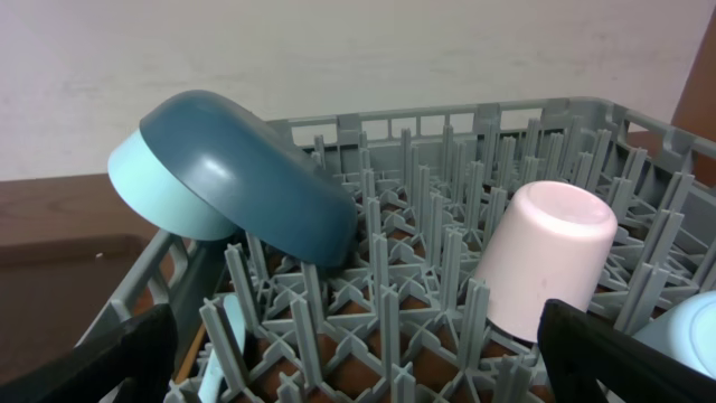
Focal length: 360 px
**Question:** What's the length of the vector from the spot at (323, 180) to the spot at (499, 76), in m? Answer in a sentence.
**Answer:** Measured in 3D, the distance from the spot at (323, 180) to the spot at (499, 76) is 0.423m.

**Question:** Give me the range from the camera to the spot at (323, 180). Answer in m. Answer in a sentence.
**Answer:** Judging by eye, the spot at (323, 180) is 0.288m from the camera.

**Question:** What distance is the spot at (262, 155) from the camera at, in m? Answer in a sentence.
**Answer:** The z-distance from the camera to the spot at (262, 155) is 0.247m.

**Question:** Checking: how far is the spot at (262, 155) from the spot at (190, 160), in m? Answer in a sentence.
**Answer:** The direct distance between the spot at (262, 155) and the spot at (190, 160) works out to 0.045m.

